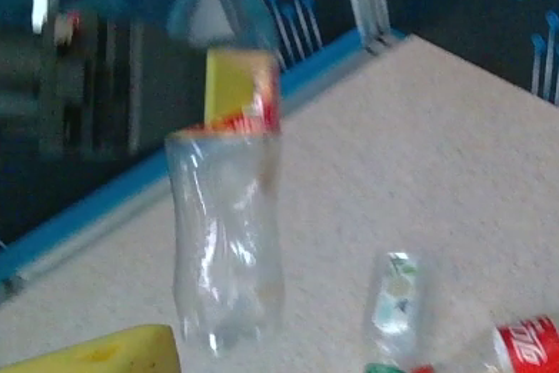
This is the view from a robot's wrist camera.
Poking the red-labelled bottle seen at 538,346 so it moves away from the image's vertical centre line: left or right side?
Left.
Which edge of the image, left or right, should be trimmed inward to remove the white-capped bottle seen at 388,360 while keeping the red-labelled bottle seen at 538,346?
Left.
